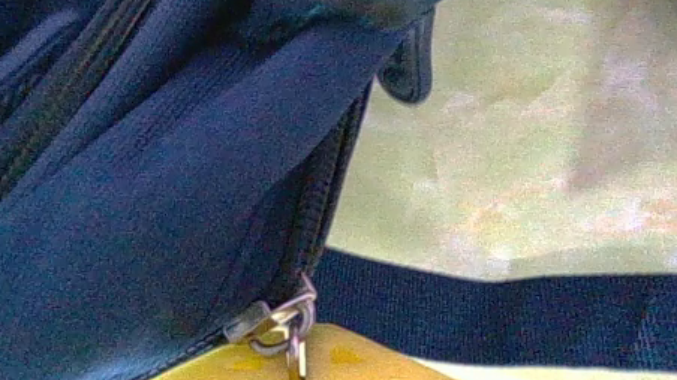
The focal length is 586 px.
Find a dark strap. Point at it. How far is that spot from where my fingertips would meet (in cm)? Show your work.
Where the fingertips would meet: at (296, 356), depth ≈ 9.3 cm
Dark strap: at (551, 323), depth ≈ 16.2 cm
Ahead = object depth - fingertip depth = 16.2 - 9.3 = 6.9 cm
Right of the fingertips ≈ 7.3 cm
Down from the fingertips ≈ 1.8 cm
Distance = √(ahead² + right² + down²) = √(6.9² + 7.3² + 1.8²) = 10.2 cm
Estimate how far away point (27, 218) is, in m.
0.07
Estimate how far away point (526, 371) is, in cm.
16.2
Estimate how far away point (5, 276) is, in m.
0.07
